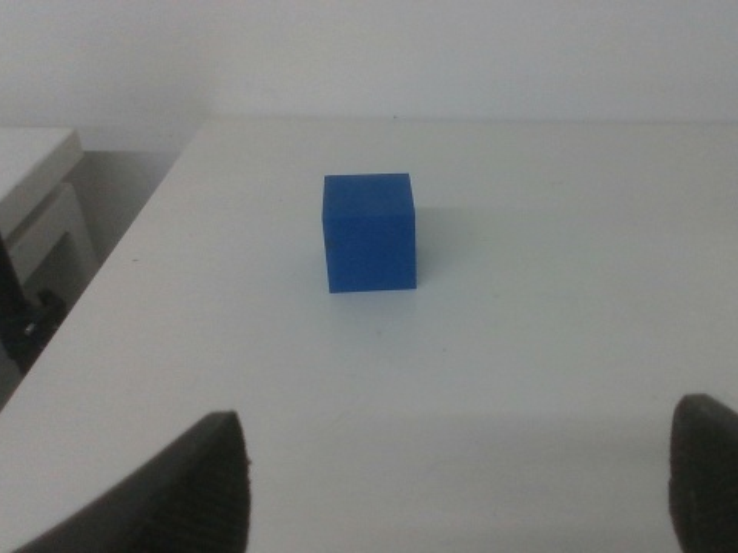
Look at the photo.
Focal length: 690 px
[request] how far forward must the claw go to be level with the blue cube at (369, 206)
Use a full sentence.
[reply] Ignoring sideways offset, the blue cube at (369, 206) is ahead of the fingertips along the tool axis by 26.9 centimeters.
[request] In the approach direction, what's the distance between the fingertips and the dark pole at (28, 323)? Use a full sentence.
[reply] Depth-wise, along the approach, the dark pole at (28, 323) lies in front of the fingers by 31.0 centimeters.
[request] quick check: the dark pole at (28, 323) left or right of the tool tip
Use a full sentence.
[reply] Relative to the gripper, the dark pole at (28, 323) is on the left.
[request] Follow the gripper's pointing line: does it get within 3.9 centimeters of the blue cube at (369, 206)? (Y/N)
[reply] N
